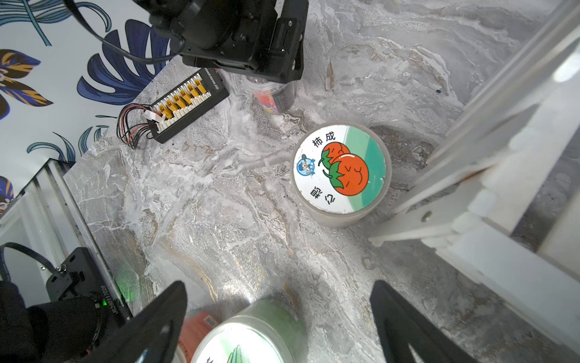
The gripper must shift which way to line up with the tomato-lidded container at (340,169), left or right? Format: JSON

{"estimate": "right"}

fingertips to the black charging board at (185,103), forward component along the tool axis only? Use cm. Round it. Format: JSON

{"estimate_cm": 29}

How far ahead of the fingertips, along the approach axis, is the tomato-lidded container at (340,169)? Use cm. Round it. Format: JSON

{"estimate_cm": 10}

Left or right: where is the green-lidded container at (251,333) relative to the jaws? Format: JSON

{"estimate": "left"}

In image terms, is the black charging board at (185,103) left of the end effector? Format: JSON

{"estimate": true}

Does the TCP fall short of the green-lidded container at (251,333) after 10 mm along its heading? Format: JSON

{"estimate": true}

